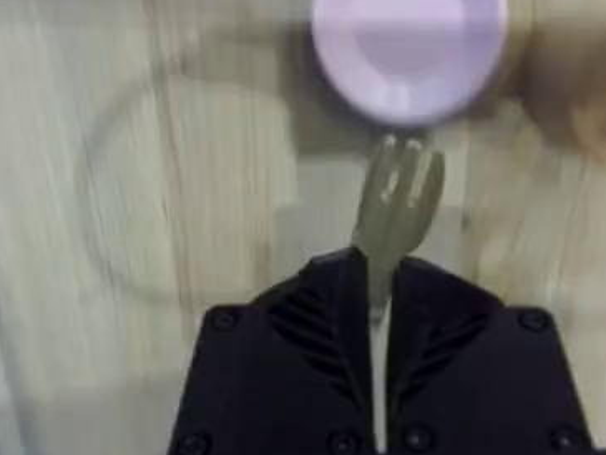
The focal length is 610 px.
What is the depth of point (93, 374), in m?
0.307
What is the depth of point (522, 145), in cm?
28.2
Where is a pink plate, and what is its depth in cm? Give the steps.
Location: (410, 15)
Opposite edges: (314, 34), (503, 34)
Size in the image = 503 - 314 = 189 px
Real size ≈ 7.8 cm
Depth = focal length × real size / size in the image = 610 × 7.8 / 189 = 25.2 cm
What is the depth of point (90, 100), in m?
0.259
